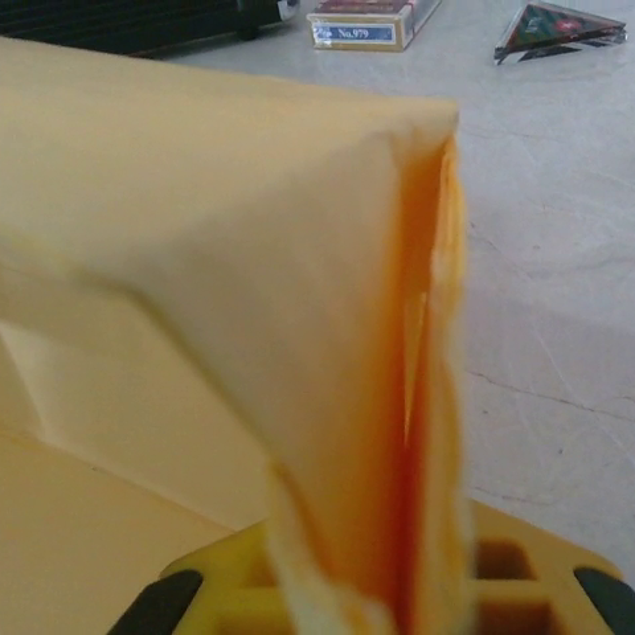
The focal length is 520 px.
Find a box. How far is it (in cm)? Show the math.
Pixel: (348, 25)
Edge pixels: (311, 25), (422, 25)
Span in the image = 422 - 311 = 111 px
Actual span ≈ 6.6 cm
Depth = focal length · actual span / span in the image = 520 · 6.6 / 111 = 30.9 cm
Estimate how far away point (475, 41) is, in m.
0.295
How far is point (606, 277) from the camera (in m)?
0.167
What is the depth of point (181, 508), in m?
0.131
